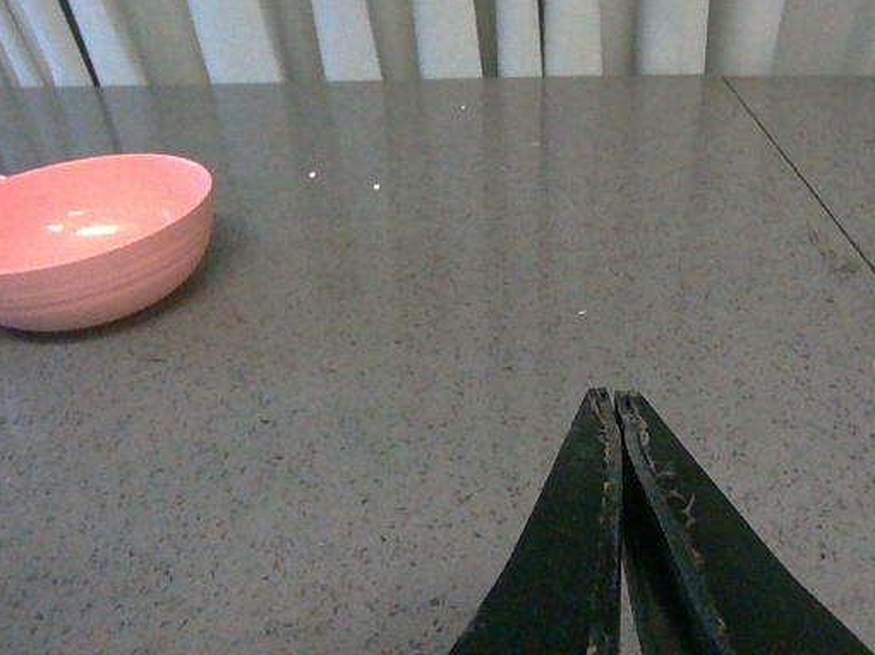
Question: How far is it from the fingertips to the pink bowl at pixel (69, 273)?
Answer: 29.0 cm.

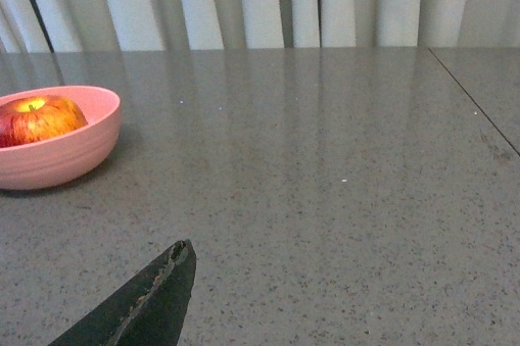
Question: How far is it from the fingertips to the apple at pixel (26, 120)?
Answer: 32.7 cm.

